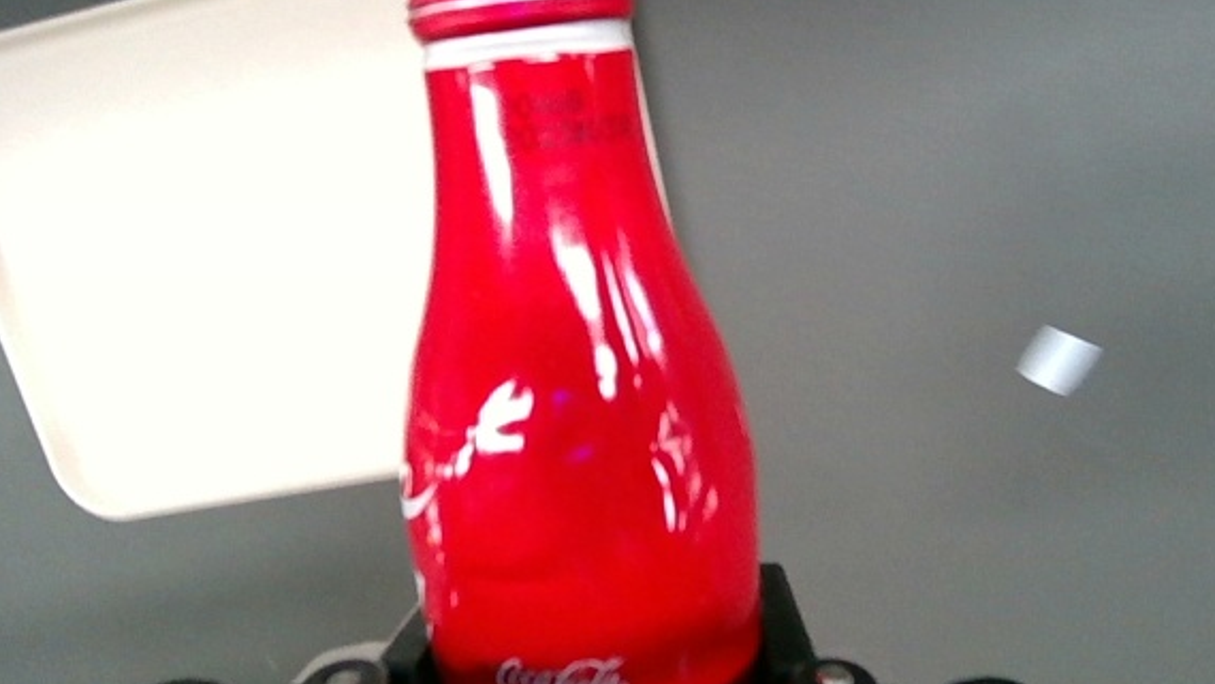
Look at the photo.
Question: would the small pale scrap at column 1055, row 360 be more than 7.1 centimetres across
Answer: no

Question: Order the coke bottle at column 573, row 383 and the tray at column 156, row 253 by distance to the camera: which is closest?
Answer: the coke bottle

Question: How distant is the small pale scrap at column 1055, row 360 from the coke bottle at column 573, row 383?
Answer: approx. 36.8 centimetres

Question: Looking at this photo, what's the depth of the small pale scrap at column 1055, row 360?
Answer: approx. 40.8 centimetres

